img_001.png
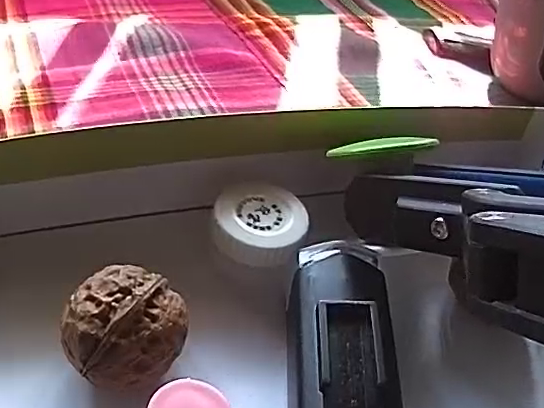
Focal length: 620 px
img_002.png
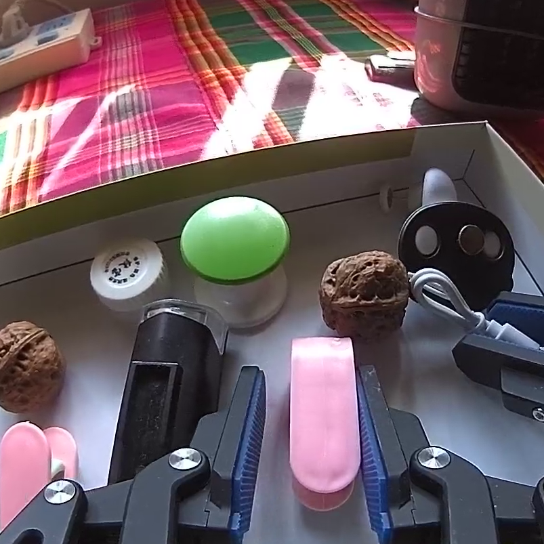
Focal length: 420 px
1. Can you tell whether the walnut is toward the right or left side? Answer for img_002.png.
right
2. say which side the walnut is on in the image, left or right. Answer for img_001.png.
left
